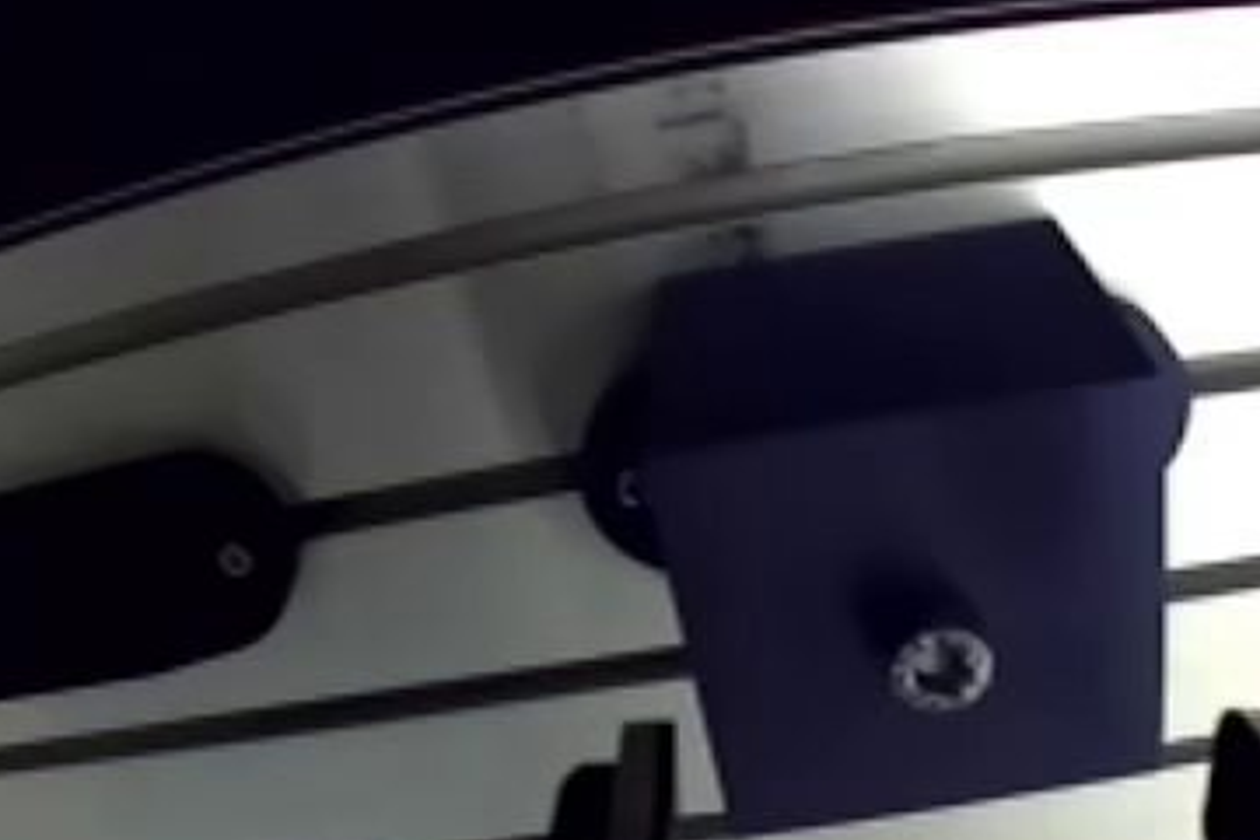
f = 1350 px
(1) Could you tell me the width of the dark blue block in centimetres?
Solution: 7.6
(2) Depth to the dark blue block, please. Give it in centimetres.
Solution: 18.6
